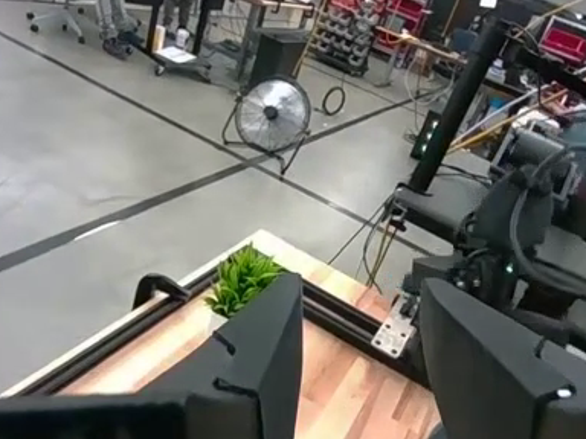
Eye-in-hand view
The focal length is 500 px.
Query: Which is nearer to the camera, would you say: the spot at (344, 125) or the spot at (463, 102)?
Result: spot at (463, 102)
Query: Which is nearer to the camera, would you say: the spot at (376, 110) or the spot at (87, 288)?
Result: spot at (87, 288)
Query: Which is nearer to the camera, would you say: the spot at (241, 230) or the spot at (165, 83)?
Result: spot at (241, 230)
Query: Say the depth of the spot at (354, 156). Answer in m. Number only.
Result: 4.11
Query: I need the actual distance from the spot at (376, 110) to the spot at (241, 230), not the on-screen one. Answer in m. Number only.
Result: 3.13
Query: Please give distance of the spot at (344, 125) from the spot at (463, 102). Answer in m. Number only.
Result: 3.79
